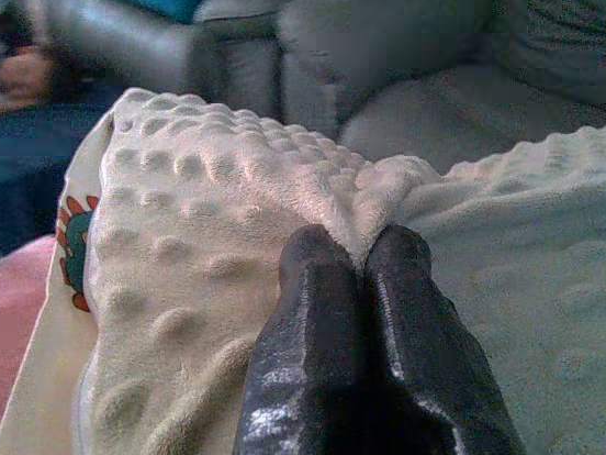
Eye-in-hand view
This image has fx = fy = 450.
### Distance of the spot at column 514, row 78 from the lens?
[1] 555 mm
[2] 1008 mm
2

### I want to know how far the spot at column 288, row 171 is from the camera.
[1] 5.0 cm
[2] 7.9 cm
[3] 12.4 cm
3

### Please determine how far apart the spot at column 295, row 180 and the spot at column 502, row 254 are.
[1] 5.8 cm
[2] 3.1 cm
1

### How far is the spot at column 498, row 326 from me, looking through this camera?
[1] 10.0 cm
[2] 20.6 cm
1

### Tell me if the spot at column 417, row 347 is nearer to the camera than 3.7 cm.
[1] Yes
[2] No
2

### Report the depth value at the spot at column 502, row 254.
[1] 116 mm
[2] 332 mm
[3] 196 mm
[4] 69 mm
1

